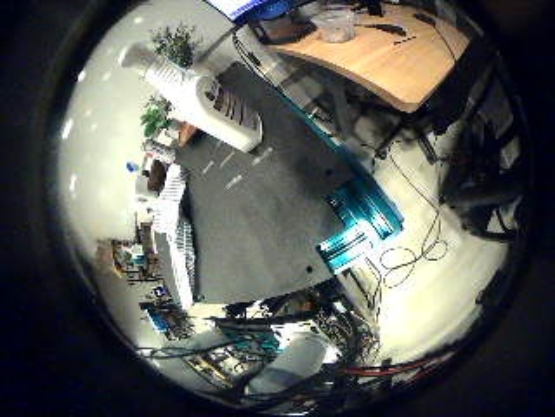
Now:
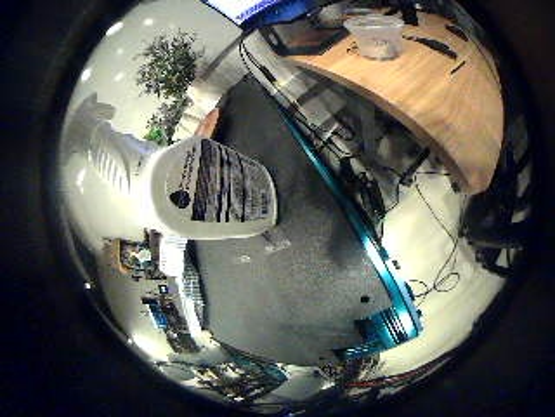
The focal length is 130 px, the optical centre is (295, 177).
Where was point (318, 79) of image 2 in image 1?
[297, 65]
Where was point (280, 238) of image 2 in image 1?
[265, 149]
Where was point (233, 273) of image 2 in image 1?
[225, 198]
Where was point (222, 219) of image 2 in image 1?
[229, 117]
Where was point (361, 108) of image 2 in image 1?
[331, 86]
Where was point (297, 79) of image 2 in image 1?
[279, 66]
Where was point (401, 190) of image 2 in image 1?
[377, 162]
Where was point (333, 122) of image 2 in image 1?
[313, 107]
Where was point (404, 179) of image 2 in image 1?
[379, 152]
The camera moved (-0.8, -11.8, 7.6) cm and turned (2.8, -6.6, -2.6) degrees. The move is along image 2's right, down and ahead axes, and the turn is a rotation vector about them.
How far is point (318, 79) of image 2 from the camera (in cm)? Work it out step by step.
In image 1: (297, 65)
Lens distortion: too large to triangulate
Depth ~ 65.4 cm
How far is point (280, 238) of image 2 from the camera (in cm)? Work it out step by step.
In image 1: (265, 149)
Lens distortion: small
Without the rotation = (265, 149) rotated by (-2.8, 6.6, 2.6) degrees = (282, 155)
Parallax in y = 155 - 238 = -83 px
Pixels from centre = 155 - 177 = -22 px
Depth = (focal length * move down - pixels from centre * move ahead) / parallax = (130 * (-11.8) - (-22) * 7.6) / (-83) = (-1534 - (-167.2)) / (-83) = -1366.8 / (-83) = 16.5 cm
